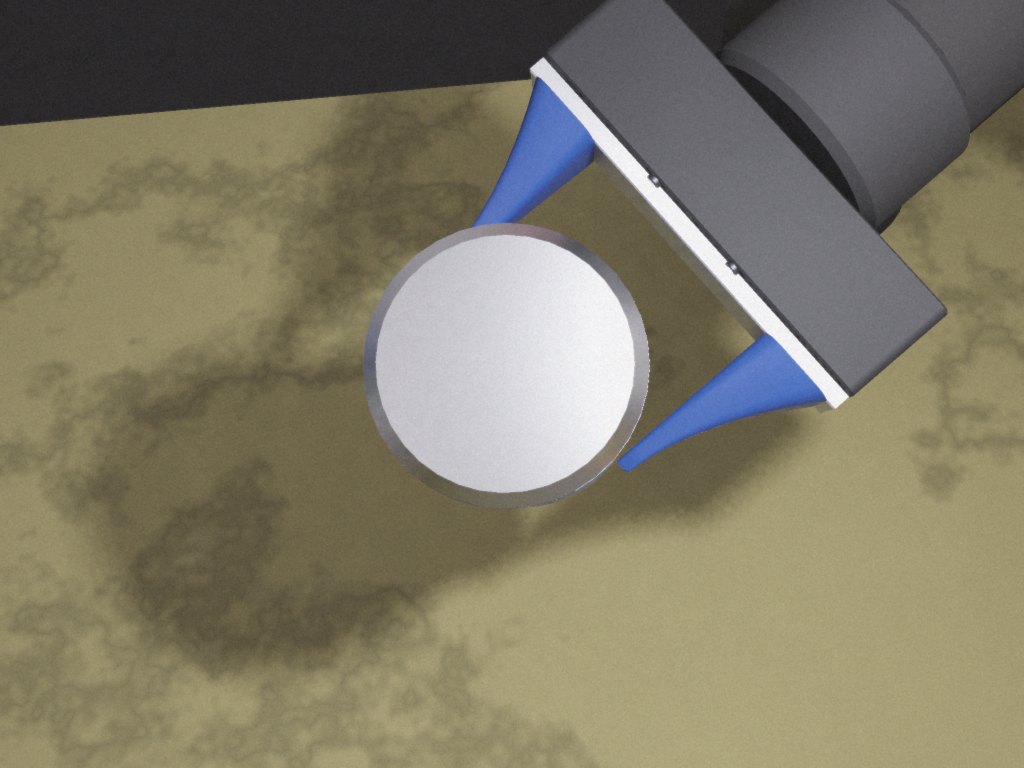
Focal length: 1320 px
* **camera-to-can located at (506, 366) distance:** 336 millimeters.
* **lens-to-surface at (412, 478) distance:** 626 millimeters.
* **depth of the surface at (343, 670):** 577 millimeters.
* **nearer of the surface at (245, 85) and the surface at (415, 440):** The surface at (415, 440).
